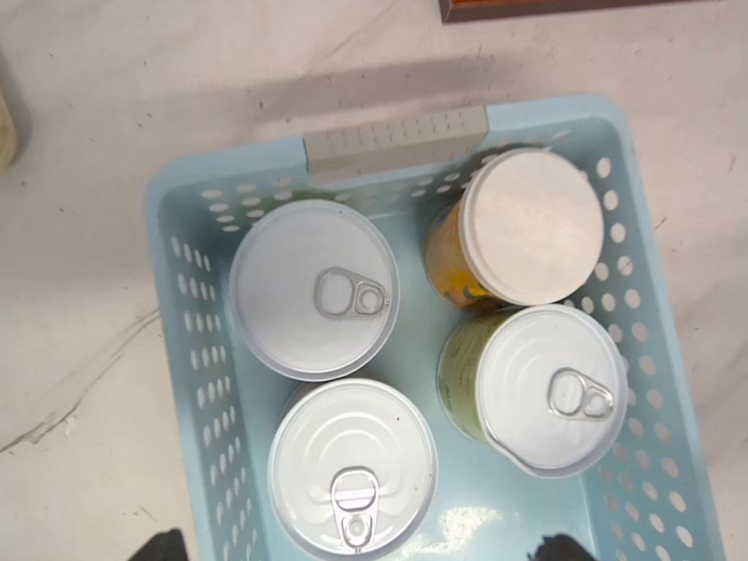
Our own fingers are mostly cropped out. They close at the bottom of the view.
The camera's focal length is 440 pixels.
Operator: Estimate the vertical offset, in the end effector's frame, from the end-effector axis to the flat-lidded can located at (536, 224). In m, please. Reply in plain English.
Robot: 0.031 m up in the tool frame.
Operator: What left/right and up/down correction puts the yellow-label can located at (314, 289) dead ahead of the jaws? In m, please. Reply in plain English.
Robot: Adjust 0.024 m to the left and 0.006 m up.
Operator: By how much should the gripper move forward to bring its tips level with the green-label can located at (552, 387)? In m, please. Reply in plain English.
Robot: Estimated 0.108 m.
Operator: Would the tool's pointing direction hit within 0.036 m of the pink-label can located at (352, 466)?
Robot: Nope.
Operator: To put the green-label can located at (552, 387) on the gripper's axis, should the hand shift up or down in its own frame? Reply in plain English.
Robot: In the gripper's frame, pointing straight at the green-label can located at (552, 387) requires the gripper to move down.
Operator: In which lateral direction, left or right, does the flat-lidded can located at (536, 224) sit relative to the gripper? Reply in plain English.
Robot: Right, I think.
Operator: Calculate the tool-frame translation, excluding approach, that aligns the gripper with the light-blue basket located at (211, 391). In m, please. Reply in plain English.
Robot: To line the gripper up with the light-blue basket located at (211, 391) in its own frame, it should move 0.070 m to the left and 0.032 m down.
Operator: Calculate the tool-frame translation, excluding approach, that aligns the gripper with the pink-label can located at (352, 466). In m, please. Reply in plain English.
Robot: The alignment correction needed for the pink-label can located at (352, 466) in the gripper frame is 0.007 m to the left and 0.059 m down.
